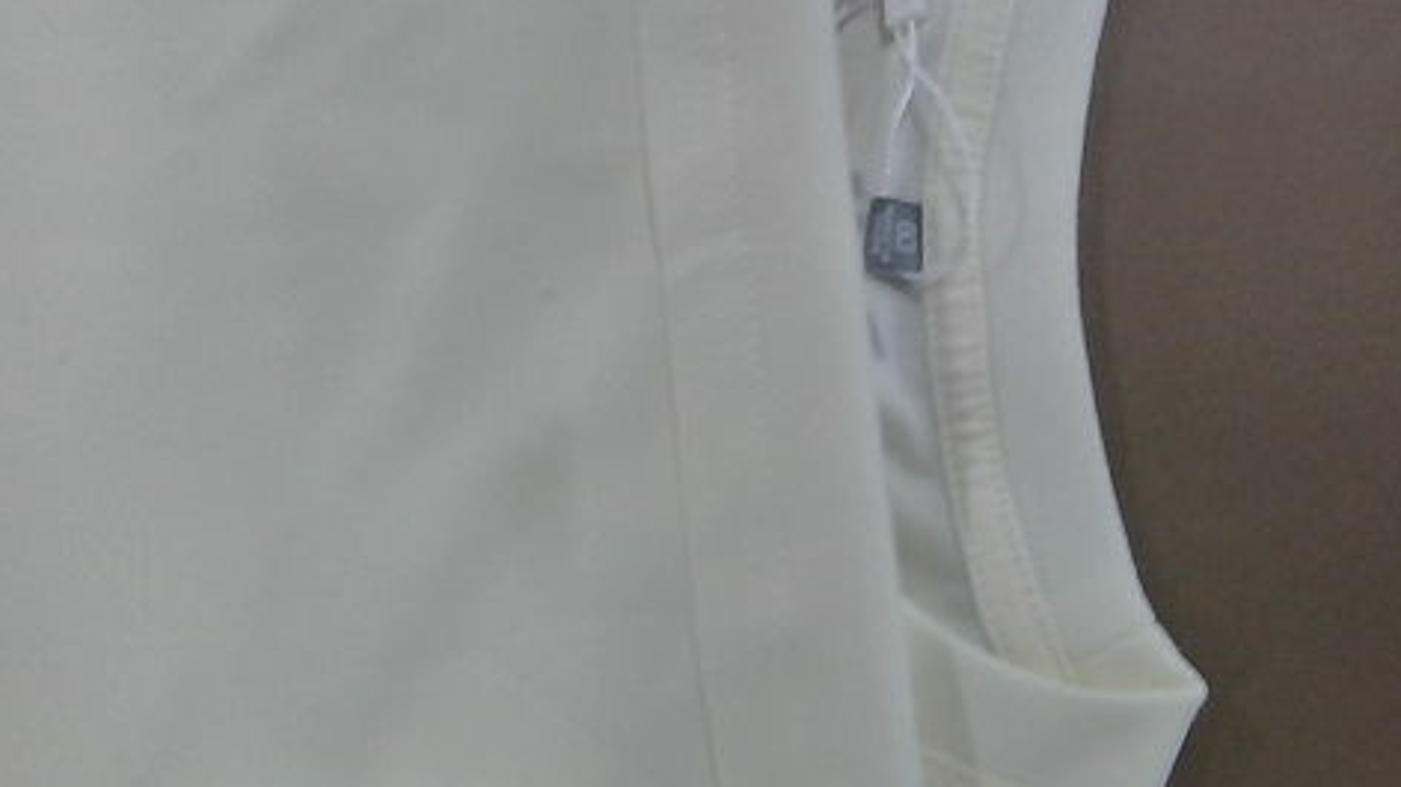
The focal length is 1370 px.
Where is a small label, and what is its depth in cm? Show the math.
Pixel: (894, 227)
Edge pixels: (893, 200), (893, 277)
Size in pixels = 277 − 200 = 77 px
Actual size ≈ 1.4 cm
Distance from the camera = focal length × actual size / size in pixels = 1370 × 1.4 / 77 = 24.9 cm
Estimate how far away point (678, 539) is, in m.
0.250
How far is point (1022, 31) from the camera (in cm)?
25.4
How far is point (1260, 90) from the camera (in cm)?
25.3
